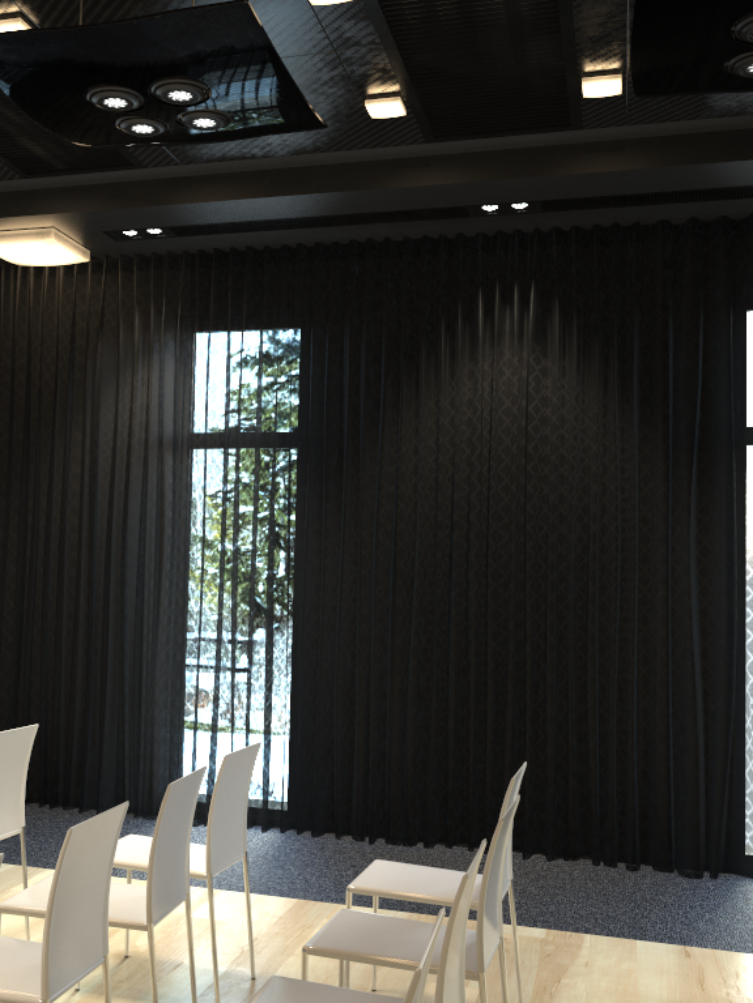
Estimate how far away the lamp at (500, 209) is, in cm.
626.9
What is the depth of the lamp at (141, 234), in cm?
693.7
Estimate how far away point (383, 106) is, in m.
5.267
